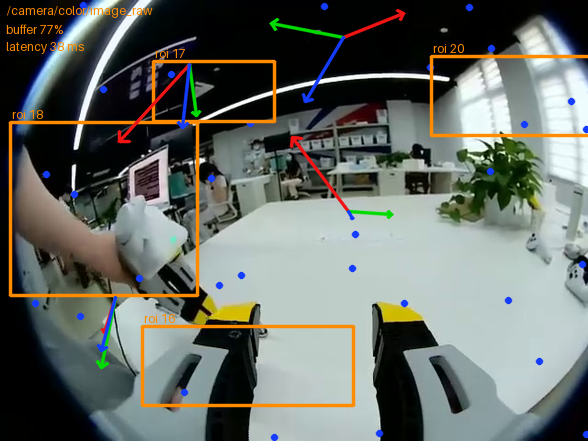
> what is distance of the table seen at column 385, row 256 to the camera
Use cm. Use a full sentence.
The distance between the lens and the table seen at column 385, row 256 is 47 cm.
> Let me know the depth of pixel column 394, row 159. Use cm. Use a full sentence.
Relative to the camera, pixel column 394, row 159 sits at a depth of 315 cm.
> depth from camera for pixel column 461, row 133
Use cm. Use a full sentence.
The camera is separated from pixel column 461, row 133 by 305 cm.
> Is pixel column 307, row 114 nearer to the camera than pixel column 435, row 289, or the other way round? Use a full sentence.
Comparing pixel column 435, row 289 with pixel column 307, row 114, the nearer to the camera is pixel column 435, row 289.
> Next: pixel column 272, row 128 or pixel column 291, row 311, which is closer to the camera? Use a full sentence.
Measured from the camera, the closer of pixel column 272, row 128 and pixel column 291, row 311 is pixel column 291, row 311.
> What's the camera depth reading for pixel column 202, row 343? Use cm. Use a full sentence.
Along the camera's viewing axis, pixel column 202, row 343 is 6 cm out.
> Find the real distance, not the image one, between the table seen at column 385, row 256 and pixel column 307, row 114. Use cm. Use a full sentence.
In the real scene, the table seen at column 385, row 256 and pixel column 307, row 114 are separated by 588 cm, point to point.
